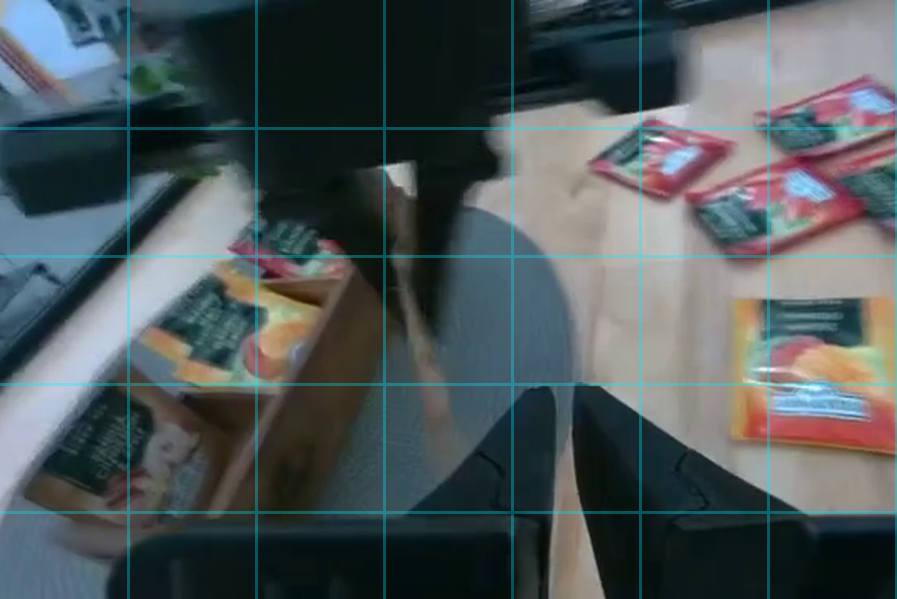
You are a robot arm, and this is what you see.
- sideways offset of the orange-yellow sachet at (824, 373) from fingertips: 12.0cm to the right.
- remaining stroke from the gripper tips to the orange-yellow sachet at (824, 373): 10.1cm.
